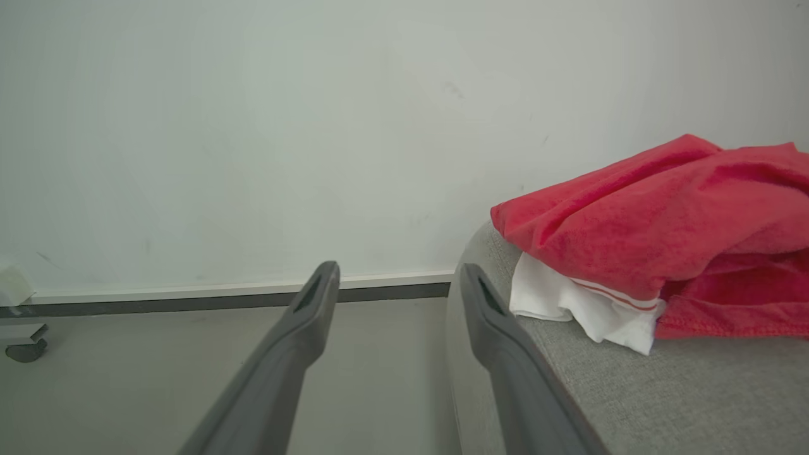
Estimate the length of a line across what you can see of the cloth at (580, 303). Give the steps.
Real span ~ 9.5 cm
Endpoints: (512, 281), (654, 328)
Apparent span = sqrt((654 - 512)**2 + (328 - 281)**2) = 150 px
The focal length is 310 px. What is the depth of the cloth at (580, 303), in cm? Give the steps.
Depth = focal length * real span / apparent span = 310 * 9.5 / 150 = 19.6 cm
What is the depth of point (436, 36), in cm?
43.8
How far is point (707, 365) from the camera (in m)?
0.152
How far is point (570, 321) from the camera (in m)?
0.203
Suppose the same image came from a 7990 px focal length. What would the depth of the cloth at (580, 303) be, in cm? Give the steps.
Depth = focal length * real span / apparent span = 7990 * 9.5 / 150 = 506.0 cm
